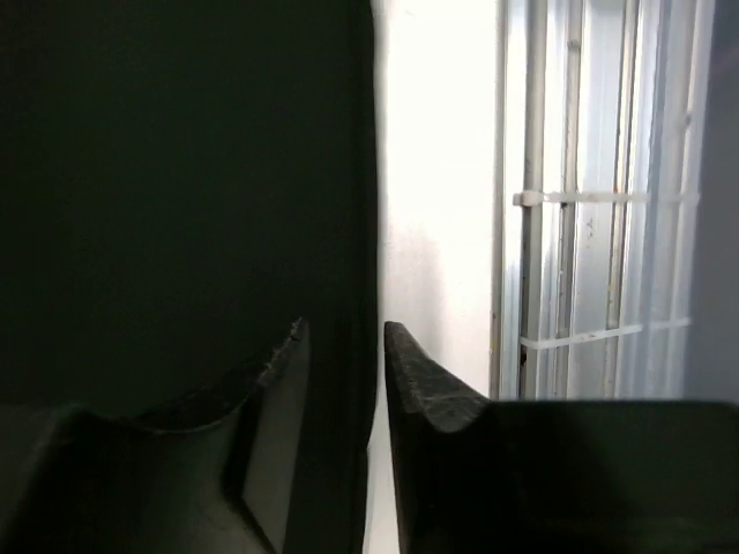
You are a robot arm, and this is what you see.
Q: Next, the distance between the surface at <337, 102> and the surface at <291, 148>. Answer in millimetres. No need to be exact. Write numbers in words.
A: Twenty-eight millimetres.
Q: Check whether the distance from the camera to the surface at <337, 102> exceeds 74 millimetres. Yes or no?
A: Yes.
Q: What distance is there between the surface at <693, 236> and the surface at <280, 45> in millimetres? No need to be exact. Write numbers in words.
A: Two hundred twenty-four millimetres.
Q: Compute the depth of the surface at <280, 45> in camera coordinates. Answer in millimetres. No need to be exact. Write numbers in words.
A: One hundred seventy-five millimetres.
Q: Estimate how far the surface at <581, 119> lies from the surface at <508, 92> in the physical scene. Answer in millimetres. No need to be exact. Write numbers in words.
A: Forty millimetres.
